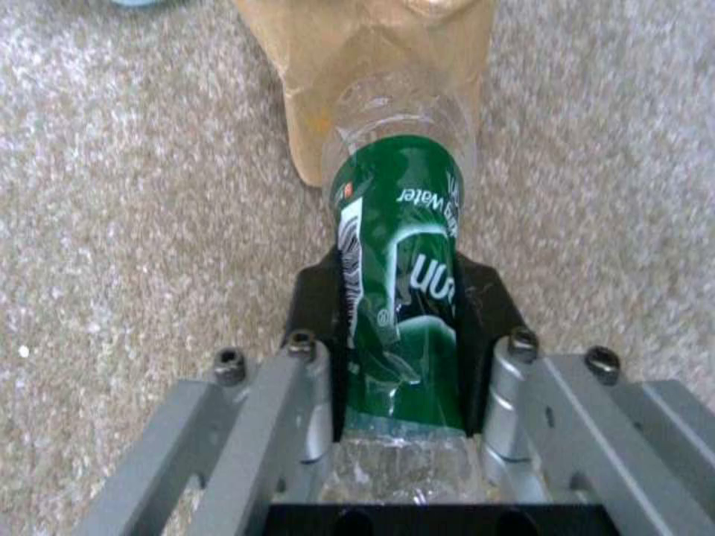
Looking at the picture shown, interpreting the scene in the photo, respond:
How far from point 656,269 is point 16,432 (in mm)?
270

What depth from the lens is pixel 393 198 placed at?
0.110 metres

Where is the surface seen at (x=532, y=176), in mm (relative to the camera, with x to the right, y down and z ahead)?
(84, -34, 175)

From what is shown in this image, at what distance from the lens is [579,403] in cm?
6.5

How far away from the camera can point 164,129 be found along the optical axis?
18.0 centimetres

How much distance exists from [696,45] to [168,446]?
28.2 cm

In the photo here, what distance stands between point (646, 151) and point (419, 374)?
16.4 cm

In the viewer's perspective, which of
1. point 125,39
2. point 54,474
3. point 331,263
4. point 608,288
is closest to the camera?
point 331,263

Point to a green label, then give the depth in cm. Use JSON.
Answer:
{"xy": [399, 246], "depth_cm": 10.6}

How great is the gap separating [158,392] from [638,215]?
220mm

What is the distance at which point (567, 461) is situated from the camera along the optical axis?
0.221 feet

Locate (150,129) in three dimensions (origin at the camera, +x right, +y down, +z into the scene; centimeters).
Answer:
(-10.4, -5.3, 18.0)

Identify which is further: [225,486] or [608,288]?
[608,288]

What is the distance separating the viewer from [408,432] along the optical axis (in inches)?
3.75

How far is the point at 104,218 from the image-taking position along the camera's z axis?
166 millimetres

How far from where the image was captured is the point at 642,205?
17.0cm

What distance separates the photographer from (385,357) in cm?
10.0

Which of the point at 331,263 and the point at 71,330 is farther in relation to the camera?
the point at 71,330

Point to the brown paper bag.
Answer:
[357, 44]
